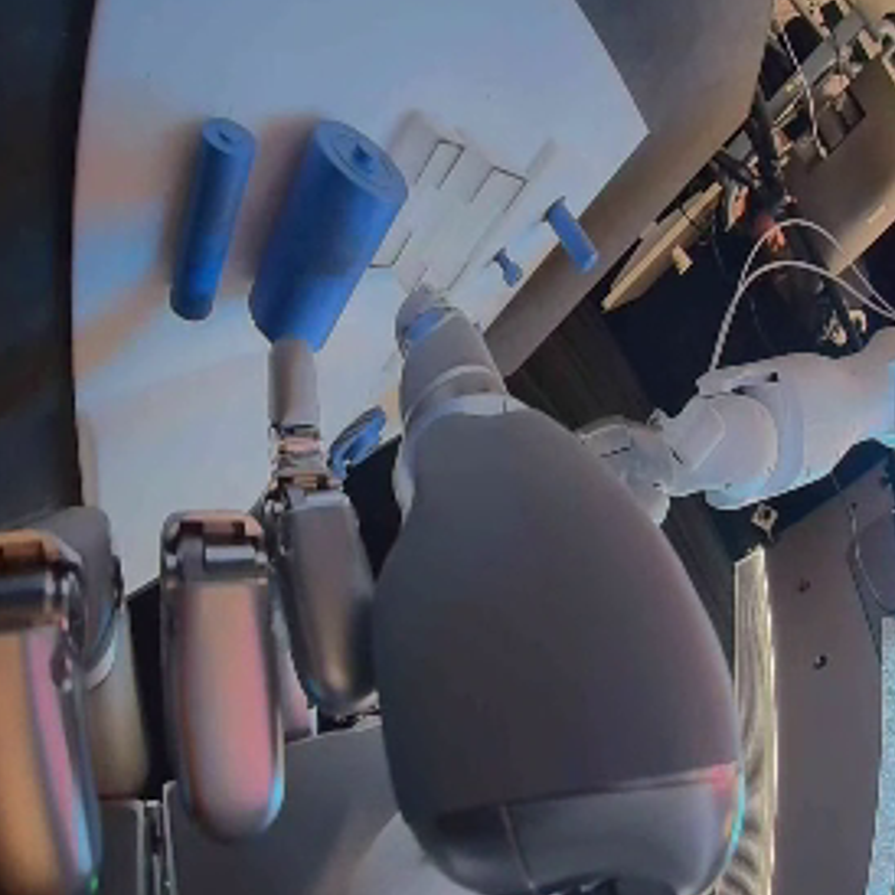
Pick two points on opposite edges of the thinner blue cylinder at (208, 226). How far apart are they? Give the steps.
Physical size: about 4.8 cm
Edge pixels: (188, 319), (232, 121)
Size in pixels = sqrt((232 - 188)^2 + (319 - 121)^2) = 203 px
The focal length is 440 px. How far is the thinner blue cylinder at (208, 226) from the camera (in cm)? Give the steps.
Depth = focal length * physical size / size in pixels = 440 * 4.8 / 203 = 10.4 cm
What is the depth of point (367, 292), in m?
0.214
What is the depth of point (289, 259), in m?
0.120
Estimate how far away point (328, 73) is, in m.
0.102
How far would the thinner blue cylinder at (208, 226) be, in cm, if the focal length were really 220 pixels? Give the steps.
Depth = focal length * physical size / size in pixels = 220 * 4.8 / 203 = 5.2 cm
